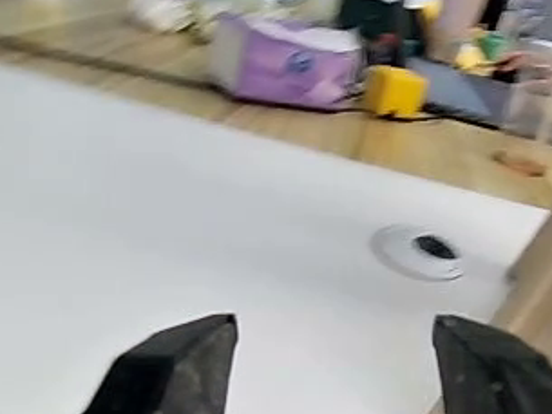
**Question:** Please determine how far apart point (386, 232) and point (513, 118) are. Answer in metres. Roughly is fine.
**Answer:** 0.35m.

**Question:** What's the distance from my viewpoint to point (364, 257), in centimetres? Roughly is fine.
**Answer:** 29cm.

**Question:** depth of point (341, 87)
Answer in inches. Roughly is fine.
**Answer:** 23in.

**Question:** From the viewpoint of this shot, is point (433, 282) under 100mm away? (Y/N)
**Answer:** N.

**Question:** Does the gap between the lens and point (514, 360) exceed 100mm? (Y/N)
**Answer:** N.

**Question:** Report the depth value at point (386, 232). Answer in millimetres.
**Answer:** 319mm.

